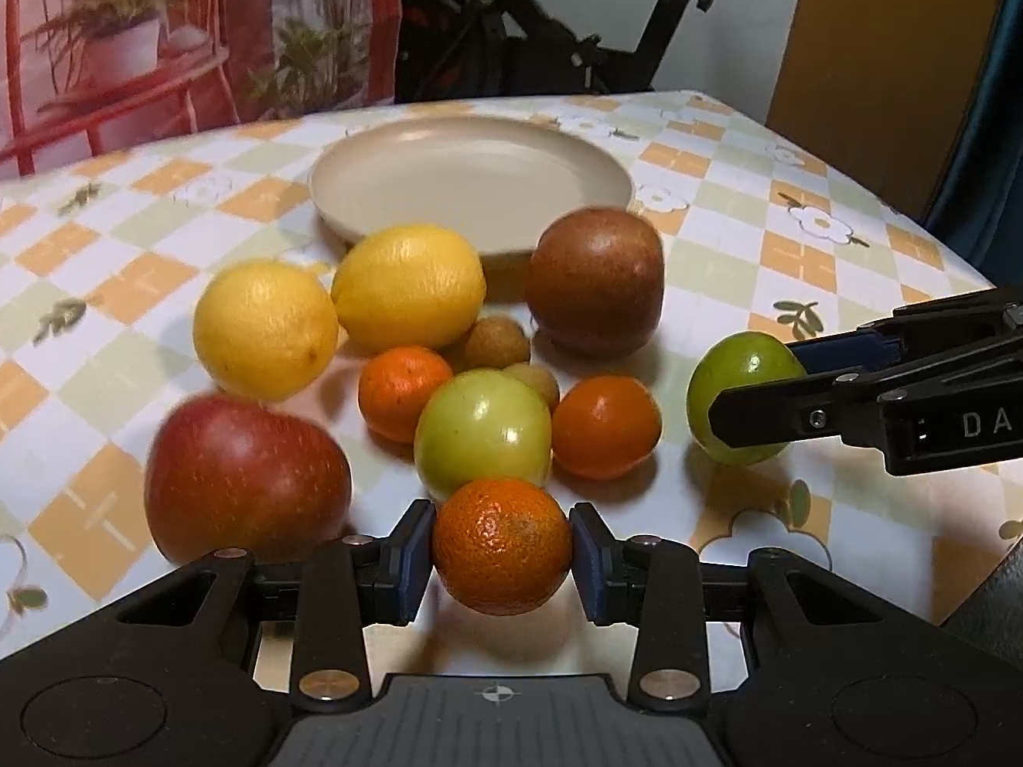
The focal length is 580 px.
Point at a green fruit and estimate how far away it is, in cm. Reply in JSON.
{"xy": [486, 426], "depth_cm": 17.5}
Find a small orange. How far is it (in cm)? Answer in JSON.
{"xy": [607, 426], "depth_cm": 19.6}
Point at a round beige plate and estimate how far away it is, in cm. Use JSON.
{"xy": [495, 182], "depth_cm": 37.4}
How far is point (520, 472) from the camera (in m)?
0.174
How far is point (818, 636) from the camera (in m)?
0.064
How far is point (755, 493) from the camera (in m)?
0.212
